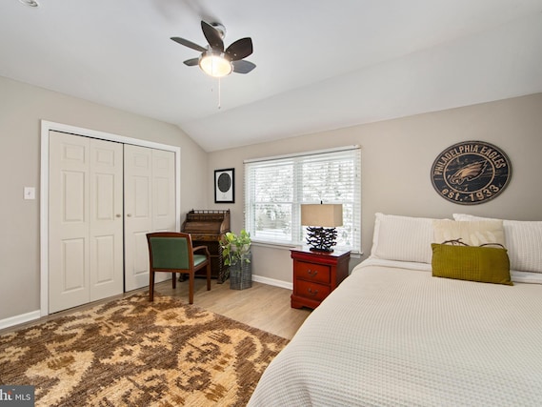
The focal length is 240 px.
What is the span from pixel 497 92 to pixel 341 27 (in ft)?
5.38

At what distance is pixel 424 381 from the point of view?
2.51 feet

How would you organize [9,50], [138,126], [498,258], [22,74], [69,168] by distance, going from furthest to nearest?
1. [138,126]
2. [69,168]
3. [22,74]
4. [9,50]
5. [498,258]

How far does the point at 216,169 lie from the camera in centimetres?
436

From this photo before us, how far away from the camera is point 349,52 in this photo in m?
2.05

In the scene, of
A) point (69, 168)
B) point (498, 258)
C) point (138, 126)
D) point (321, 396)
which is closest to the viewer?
point (321, 396)

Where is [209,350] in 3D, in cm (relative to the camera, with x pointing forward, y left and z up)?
(202, 51, -122)

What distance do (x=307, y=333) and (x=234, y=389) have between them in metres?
0.94

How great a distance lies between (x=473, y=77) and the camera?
83.7 inches

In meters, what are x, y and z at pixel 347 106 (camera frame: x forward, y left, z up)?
(2.77, -0.87, 1.11)

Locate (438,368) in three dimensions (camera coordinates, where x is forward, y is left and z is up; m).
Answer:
(0.80, -0.56, -0.55)

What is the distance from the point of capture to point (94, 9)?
5.30ft

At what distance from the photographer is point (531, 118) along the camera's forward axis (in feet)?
6.99

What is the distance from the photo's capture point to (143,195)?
357 cm

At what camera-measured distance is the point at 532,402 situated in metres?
0.68

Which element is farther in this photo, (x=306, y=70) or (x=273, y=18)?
(x=306, y=70)

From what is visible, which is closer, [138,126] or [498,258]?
[498,258]

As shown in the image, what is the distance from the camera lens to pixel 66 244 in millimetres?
2846

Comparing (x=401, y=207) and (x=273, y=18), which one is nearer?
(x=273, y=18)

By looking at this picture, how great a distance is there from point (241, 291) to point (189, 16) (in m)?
3.05

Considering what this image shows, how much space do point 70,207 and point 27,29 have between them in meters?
1.79

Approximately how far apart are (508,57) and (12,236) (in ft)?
15.8

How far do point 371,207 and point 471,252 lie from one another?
3.86 ft
